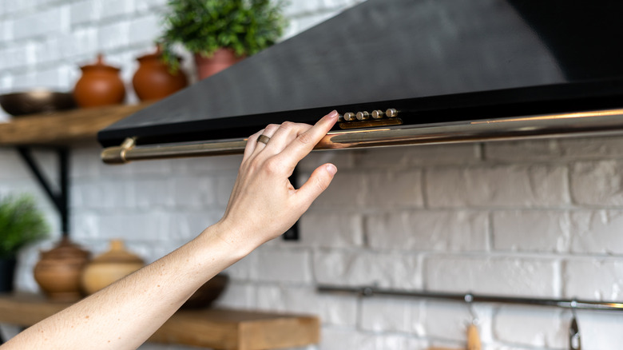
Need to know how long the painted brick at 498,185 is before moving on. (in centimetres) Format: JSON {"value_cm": 24.6}
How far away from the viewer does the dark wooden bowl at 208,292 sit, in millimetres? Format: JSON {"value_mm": 2035}
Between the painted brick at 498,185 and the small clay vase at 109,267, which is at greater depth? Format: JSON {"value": "small clay vase"}
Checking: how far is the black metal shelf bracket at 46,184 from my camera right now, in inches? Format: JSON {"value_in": 92.9}
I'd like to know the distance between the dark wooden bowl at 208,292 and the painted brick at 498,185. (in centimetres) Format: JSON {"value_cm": 62.3}
